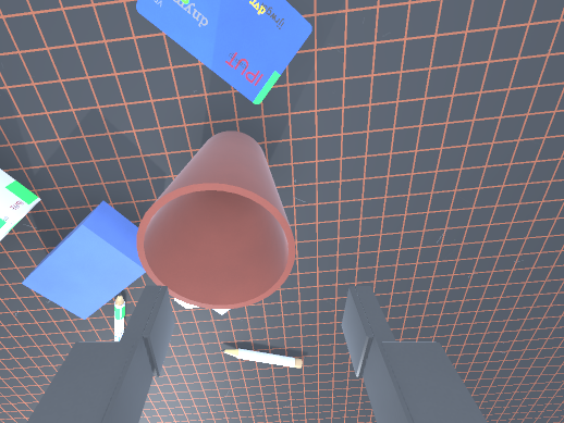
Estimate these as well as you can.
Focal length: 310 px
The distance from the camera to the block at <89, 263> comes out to 22 centimeters.
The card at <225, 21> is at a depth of 18 centimeters.
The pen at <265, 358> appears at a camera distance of 33 centimeters.
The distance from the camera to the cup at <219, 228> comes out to 19 centimeters.
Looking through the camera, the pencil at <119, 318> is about 28 centimeters away.
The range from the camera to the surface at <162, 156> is 22 centimeters.
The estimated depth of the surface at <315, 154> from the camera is 22 centimeters.
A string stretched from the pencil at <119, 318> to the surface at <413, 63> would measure 31 centimeters.
